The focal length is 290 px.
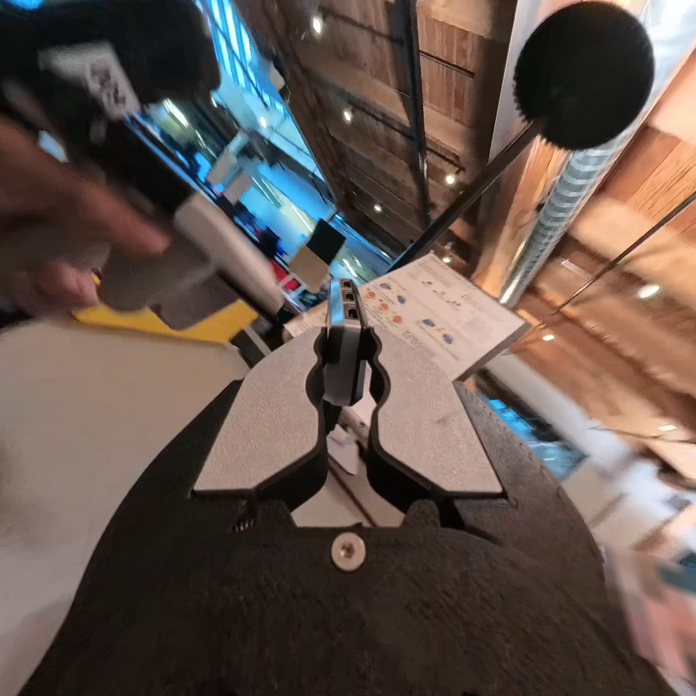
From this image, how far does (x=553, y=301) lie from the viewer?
4898 mm

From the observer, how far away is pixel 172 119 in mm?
4828

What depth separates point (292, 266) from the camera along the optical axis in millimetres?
2210

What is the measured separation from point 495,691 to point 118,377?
368 millimetres

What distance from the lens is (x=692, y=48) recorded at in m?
1.25

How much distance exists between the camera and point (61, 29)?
0.423 feet

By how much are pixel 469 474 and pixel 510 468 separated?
0.01 metres

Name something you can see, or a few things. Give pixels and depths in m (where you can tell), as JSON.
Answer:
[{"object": "switch", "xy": [346, 301], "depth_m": 0.149}, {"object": "yellow bin", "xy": [162, 324]}]

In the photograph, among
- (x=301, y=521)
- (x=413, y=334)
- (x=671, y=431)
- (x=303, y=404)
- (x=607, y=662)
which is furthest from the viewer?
(x=671, y=431)

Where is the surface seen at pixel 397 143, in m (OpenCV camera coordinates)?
(0.796, -3.266, 4.661)

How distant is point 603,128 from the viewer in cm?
91.5

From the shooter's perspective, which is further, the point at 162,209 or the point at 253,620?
the point at 162,209

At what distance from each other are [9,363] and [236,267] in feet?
0.80

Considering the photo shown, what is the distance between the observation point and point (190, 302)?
0.620 ft

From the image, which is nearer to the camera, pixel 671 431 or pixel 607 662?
pixel 607 662

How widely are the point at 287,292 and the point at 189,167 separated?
13.813 ft

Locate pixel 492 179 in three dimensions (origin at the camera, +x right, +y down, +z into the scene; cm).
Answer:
(46.5, -54.2, 93.7)

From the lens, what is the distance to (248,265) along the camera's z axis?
0.423ft
